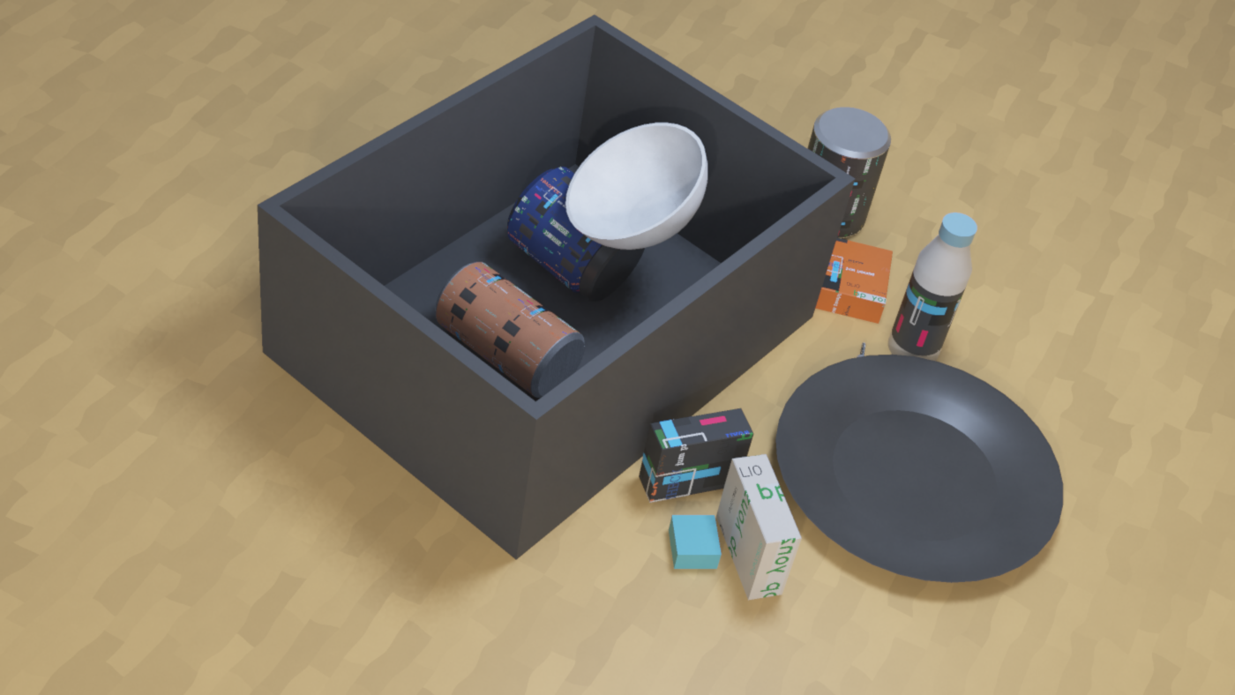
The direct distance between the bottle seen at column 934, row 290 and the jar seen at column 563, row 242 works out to 0.3 m.
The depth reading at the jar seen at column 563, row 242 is 1.5 m.
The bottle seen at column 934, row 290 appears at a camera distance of 1.4 m.
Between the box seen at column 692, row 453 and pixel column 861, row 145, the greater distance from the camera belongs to pixel column 861, row 145.
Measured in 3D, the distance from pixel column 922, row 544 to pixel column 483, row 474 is 0.4 m.
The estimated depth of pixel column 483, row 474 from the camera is 1.3 m.
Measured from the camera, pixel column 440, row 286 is 1.5 m away.
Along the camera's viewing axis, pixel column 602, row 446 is 1.3 m out.
